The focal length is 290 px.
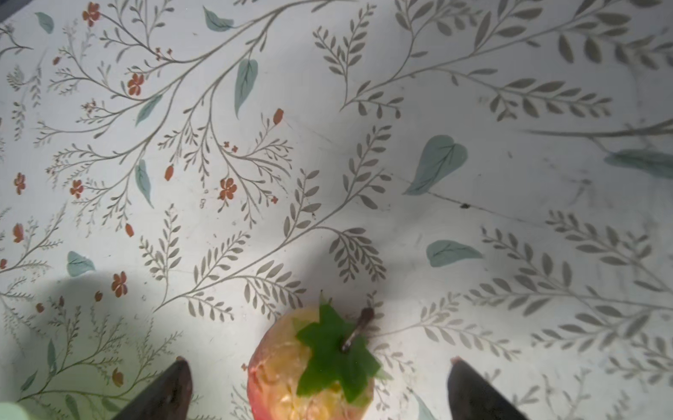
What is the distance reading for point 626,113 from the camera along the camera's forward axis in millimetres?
120

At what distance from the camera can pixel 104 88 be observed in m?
0.20

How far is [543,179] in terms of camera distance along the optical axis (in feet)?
0.41

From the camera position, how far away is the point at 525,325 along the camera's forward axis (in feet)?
0.41

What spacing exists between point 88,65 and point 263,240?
0.20m

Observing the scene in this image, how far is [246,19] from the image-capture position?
0.564 ft

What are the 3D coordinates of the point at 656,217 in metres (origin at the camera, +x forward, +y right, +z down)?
(0.116, 0.120, 0.003)

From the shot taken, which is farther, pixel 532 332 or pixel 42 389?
pixel 42 389

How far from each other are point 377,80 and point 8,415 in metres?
0.24

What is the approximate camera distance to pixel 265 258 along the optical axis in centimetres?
16.2

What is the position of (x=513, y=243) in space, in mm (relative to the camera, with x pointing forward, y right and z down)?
(128, 76, 14)

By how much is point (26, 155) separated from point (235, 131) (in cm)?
21.0

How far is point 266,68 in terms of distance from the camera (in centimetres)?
16.7

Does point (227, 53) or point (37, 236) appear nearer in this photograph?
point (227, 53)

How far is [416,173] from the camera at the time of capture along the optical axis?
0.14 meters

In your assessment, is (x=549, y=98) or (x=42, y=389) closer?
(x=549, y=98)

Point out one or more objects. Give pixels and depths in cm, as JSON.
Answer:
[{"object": "red strawberry", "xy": [311, 389], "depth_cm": 10.4}]

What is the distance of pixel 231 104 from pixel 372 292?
0.431 feet
